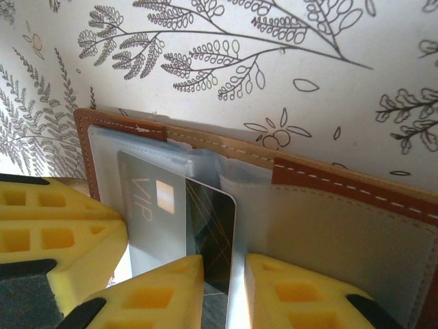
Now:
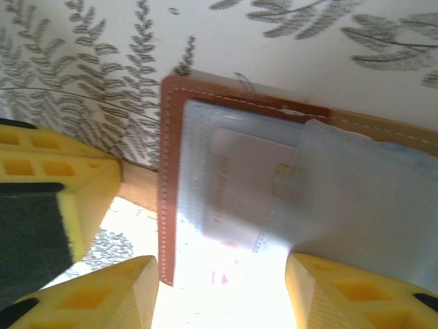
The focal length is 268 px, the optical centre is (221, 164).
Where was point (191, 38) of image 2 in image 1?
[91, 88]
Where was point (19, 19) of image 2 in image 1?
[13, 90]
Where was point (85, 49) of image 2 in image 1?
[45, 104]
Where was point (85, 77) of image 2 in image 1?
[49, 124]
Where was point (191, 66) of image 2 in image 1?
[96, 108]
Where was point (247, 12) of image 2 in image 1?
[112, 64]
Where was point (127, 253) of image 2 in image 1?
hidden
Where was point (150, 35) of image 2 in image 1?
[71, 89]
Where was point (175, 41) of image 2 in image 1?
[84, 91]
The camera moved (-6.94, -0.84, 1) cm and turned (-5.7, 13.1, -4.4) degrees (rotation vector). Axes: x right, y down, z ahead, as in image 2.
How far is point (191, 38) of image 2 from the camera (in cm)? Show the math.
Match in image 1: (91, 88)
Lens distortion: small
With the camera's turn undone = (91, 88) rotated by (5.7, -13.1, 4.4) degrees = (6, 29)
Shift in x = 6 - 191 = -185 px
Pixels from centre = 6 - 221 = -215 px
Depth = (focal length * move right - pixels from centre * move ahead) / shift = (268 * (-6.94) - (-215) * 1) / (-185) = (-1859.92 - (-215)) / (-185) = -1644.92 / (-185) = 8.9 cm
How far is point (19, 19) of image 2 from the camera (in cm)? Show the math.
Match in image 1: (13, 90)
Lens distortion: small
With the camera's turn undone = (13, 90) rotated by (5.7, -13.1, 4.4) degrees = (-112, 13)
Shift in x = -112 - 19 = -131 px
Pixels from centre = -112 - 221 = -333 px
Depth = (focal length * move right - pixels from centre * move ahead) / shift = (268 * (-6.94) - (-333) * 1) / (-131) = (-1859.92 - (-333)) / (-131) = -1526.92 / (-131) = 11.7 cm
